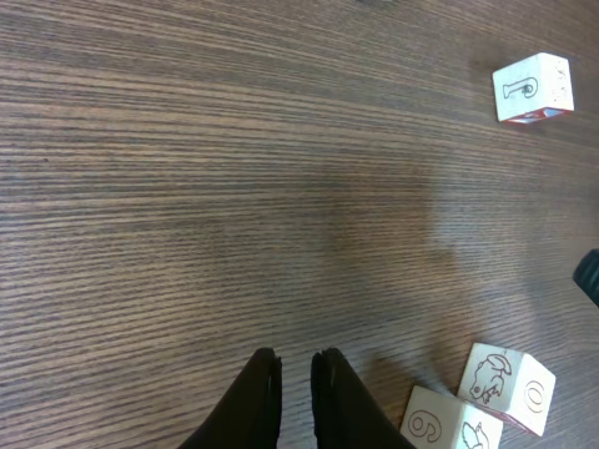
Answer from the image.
How do point (575, 322) and point (429, 160) compare, which is closer to the camera? point (429, 160)
From the camera's point of view, is point (196, 207) more than 6 cm away? (Y/N) Y
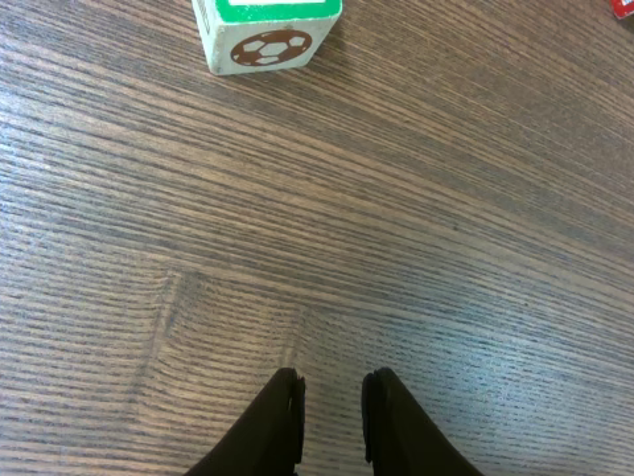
How do point (633, 288) and point (31, 418) compare, which is closer to the camera? point (31, 418)
From the camera's point of view, is point (299, 357) more than 7 cm away? (Y/N) Y
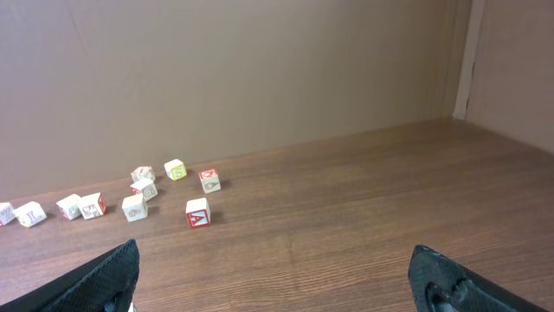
How do point (394, 283) and point (351, 233) compare, which is closer to the camera? point (394, 283)
From the camera's point of view, is point (412, 81) more than 30 cm away? (Y/N) Y
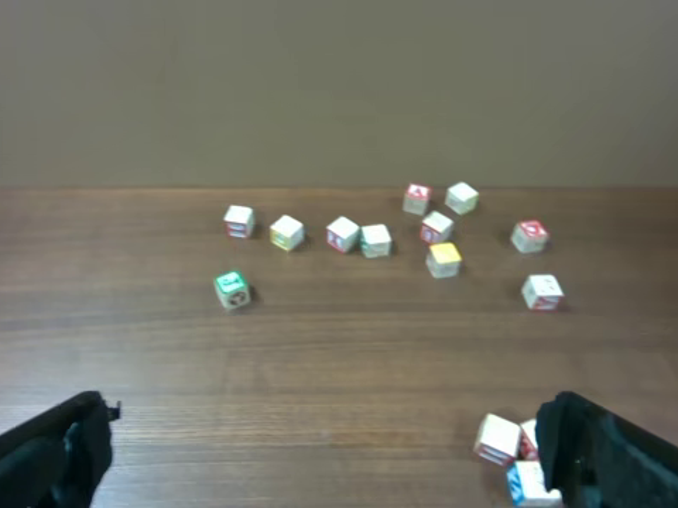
From the camera's point of view, is point (609, 284) more than 95 cm away? (Y/N) N
